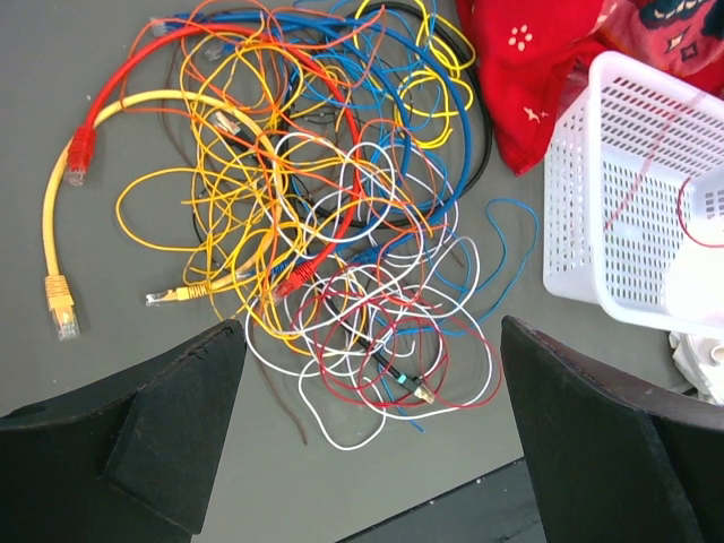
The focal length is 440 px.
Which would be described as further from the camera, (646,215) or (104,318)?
(646,215)

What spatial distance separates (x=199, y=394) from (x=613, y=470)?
93 millimetres

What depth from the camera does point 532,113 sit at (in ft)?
1.565

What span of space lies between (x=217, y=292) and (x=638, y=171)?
54.2 centimetres

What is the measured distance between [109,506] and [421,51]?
439 mm

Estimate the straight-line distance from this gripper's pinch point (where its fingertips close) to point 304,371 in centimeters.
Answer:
21.7

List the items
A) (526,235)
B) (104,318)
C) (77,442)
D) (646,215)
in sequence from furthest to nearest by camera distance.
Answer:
1. (646,215)
2. (526,235)
3. (104,318)
4. (77,442)

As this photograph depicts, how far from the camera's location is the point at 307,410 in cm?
35.9

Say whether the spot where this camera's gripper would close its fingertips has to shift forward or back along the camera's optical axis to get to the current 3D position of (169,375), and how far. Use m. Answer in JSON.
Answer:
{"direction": "back", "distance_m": 0.053}

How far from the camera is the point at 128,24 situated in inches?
13.50

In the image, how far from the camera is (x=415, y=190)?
0.431m

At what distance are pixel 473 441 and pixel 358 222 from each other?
235 mm

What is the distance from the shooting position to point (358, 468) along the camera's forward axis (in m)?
0.370

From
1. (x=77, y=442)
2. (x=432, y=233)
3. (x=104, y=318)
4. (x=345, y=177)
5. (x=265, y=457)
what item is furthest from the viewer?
(x=432, y=233)

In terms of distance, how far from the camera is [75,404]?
0.078 metres

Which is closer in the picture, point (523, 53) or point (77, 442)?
point (77, 442)

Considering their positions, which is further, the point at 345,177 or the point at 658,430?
the point at 345,177

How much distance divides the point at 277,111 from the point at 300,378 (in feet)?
0.729

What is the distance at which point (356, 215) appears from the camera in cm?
39.7

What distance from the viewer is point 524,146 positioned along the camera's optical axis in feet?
1.527

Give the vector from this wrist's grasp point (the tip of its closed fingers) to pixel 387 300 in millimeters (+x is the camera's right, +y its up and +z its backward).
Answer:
(17, -6, -248)

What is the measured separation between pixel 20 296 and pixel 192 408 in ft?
0.865

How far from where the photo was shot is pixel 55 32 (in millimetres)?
321

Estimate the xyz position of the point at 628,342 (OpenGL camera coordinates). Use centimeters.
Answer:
(31.4, -8.4, -52.8)

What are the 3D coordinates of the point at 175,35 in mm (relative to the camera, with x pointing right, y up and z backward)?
(-151, 187, -345)

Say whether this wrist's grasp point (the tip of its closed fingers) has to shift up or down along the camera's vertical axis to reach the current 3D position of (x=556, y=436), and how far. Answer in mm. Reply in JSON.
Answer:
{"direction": "down", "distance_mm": 20}

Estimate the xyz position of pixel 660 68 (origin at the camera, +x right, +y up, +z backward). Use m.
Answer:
(0.355, 0.248, -0.531)
